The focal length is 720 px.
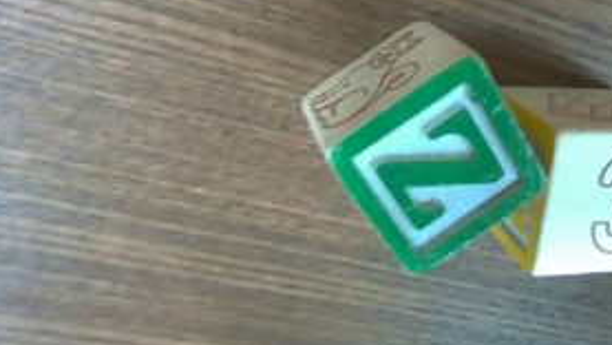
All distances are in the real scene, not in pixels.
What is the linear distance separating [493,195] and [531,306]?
58 millimetres

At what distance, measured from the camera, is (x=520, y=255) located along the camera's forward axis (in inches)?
5.30

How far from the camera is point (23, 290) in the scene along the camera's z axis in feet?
0.495

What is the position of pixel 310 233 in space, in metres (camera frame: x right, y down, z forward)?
(0.002, 0.013, 0.154)

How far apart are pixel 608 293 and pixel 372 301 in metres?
0.060

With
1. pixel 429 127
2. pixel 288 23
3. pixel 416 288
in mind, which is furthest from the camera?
pixel 416 288

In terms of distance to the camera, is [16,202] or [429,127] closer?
[429,127]

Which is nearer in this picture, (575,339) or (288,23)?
(288,23)

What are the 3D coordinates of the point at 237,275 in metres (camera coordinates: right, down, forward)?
(-0.014, 0.021, 0.156)

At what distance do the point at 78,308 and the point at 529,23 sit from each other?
4.27 inches

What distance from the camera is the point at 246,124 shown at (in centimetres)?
14.3

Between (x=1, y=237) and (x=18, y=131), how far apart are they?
22 mm

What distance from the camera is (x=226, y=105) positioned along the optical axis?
0.463 ft

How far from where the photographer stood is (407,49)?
0.419 ft

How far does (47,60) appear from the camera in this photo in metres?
0.135

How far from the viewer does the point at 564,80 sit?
14.8 centimetres

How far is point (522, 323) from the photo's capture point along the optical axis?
0.559 ft

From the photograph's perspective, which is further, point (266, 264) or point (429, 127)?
point (266, 264)

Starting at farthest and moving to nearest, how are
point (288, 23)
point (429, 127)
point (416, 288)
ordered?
1. point (416, 288)
2. point (288, 23)
3. point (429, 127)

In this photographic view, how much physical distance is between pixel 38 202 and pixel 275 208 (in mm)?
44

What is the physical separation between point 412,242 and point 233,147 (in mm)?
42

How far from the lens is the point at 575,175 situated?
0.403 feet

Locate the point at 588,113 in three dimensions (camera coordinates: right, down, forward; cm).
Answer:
(5.3, -1.1, 12.9)
